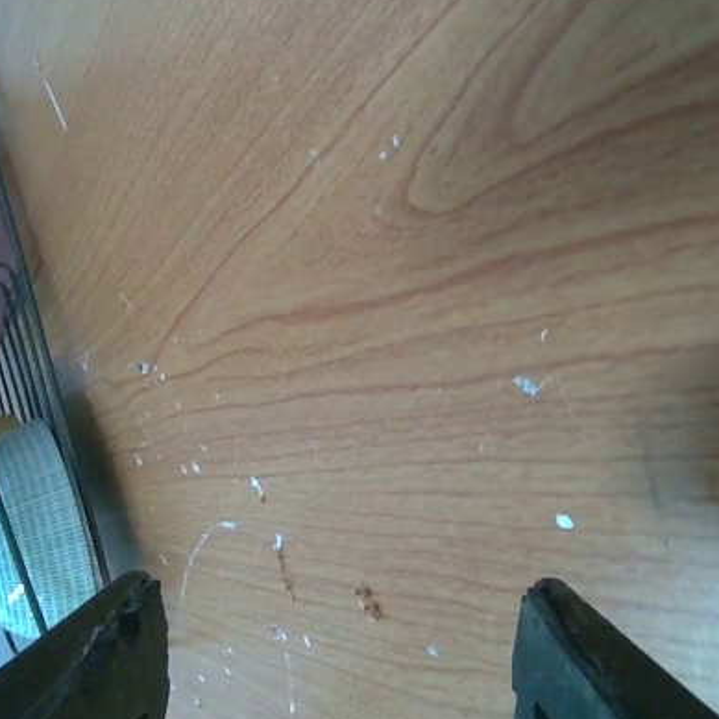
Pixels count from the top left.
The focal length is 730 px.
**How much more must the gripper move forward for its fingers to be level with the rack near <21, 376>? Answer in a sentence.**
Projected onto the approach axis, the distance from the fingertips to the rack near <21, 376> comes to 31.1 centimetres.

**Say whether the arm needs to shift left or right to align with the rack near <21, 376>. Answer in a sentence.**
Horizontally, the rack near <21, 376> is offset from the gripper to the left.

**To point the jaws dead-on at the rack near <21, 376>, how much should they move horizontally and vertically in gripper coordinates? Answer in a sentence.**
The in-plane displacement from the gripper axis to the rack near <21, 376> amounts to 19.6 centimetres to the left and 14.2 centimetres down.

